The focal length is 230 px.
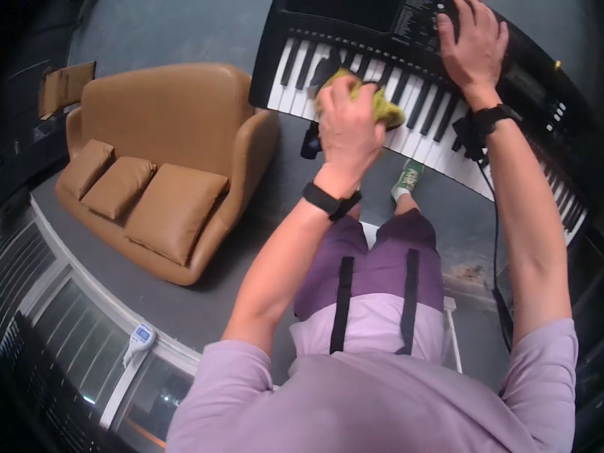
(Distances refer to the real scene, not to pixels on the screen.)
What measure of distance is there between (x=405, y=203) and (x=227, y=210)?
0.815 m

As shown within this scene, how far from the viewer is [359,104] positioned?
0.886 feet

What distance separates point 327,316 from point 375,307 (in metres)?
0.116

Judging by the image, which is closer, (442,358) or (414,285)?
(442,358)

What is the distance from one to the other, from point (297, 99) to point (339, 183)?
0.183m

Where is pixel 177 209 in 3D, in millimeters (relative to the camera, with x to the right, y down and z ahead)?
(-557, -73, 920)

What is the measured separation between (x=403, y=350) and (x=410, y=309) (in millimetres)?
113

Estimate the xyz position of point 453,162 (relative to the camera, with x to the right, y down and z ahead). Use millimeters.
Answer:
(265, -115, 337)

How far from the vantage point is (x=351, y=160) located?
0.970 ft

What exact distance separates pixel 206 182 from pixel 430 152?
0.946 m

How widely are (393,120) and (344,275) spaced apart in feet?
1.270

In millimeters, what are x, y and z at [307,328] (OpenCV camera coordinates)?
(9, 240, 511)

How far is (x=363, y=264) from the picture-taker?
58.4 centimetres

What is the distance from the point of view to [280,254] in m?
0.319

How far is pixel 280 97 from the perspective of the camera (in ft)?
1.206

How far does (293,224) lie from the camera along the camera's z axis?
0.320 m

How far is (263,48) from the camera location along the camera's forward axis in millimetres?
320

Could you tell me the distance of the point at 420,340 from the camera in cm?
39.4

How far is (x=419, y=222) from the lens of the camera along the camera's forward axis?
2.315 feet
